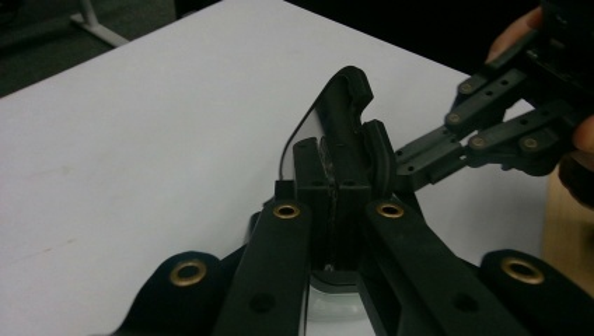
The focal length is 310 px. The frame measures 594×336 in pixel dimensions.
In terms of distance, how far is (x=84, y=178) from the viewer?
0.255 metres

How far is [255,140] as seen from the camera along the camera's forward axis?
308 mm

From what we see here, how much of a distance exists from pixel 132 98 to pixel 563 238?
0.452 m

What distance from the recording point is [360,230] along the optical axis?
0.273ft

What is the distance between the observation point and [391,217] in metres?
0.074

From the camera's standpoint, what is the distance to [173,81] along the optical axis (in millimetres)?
349

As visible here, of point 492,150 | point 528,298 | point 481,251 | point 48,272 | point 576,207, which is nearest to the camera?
point 528,298

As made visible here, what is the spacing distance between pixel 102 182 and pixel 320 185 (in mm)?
240

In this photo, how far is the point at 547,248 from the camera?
10.85 inches

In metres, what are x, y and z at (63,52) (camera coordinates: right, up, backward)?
(-0.978, 0.486, -1.264)

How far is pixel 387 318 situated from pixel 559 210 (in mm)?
343

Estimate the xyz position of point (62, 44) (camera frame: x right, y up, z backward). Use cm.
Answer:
(-101.0, 53.5, -129.7)

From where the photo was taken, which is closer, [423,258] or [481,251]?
[423,258]

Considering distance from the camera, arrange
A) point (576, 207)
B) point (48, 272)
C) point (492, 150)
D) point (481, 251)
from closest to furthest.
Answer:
point (492, 150) → point (48, 272) → point (481, 251) → point (576, 207)

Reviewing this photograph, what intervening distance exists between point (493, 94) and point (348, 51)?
303 millimetres

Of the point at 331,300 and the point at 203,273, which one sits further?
the point at 331,300

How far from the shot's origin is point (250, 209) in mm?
258

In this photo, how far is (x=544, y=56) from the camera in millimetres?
172

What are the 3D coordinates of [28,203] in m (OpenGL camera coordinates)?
(-0.208, -0.028, -0.234)

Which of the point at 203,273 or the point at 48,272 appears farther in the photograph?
the point at 48,272

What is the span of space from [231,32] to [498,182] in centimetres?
38.8

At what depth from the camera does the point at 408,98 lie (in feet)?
1.279

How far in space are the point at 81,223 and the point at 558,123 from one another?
0.317 metres
